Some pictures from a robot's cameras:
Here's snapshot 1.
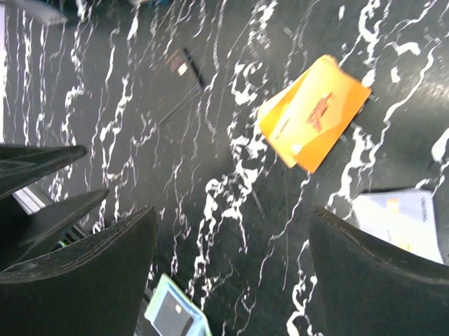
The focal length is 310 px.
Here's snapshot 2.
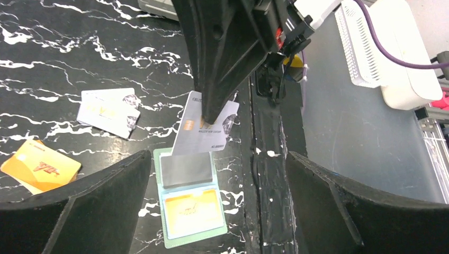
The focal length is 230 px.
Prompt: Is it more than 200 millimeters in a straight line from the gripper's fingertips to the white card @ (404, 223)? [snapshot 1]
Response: No

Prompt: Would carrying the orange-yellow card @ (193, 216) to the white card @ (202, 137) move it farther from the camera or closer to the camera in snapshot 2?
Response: Closer

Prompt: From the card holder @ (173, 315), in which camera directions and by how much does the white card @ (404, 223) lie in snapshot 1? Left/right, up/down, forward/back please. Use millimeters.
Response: 219 millimeters right / 158 millimeters up / 178 millimeters back

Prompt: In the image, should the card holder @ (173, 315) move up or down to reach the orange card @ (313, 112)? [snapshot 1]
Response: Up

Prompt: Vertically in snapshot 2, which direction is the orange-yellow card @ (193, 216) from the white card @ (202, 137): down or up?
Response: Down

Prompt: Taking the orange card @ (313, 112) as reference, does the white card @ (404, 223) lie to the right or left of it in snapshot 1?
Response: Right

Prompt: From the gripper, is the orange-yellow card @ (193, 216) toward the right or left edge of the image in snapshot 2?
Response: Left

